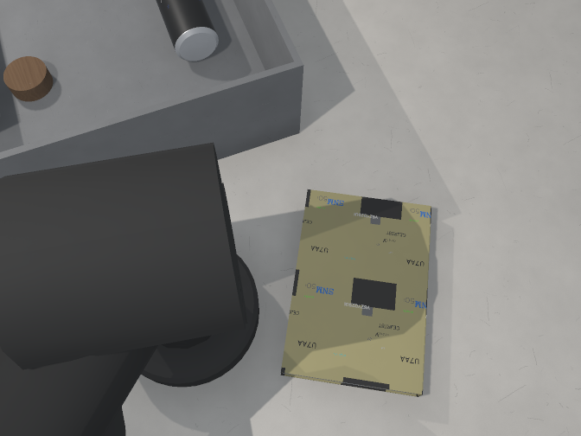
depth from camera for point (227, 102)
53.4 centimeters

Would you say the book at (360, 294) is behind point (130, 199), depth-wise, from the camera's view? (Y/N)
Y

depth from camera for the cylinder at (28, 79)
63.2 centimeters

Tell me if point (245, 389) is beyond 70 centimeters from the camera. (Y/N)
N

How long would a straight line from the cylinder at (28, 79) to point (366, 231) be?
42.3 centimeters

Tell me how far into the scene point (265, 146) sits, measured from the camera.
62.9 centimeters

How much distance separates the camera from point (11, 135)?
62.6 centimeters

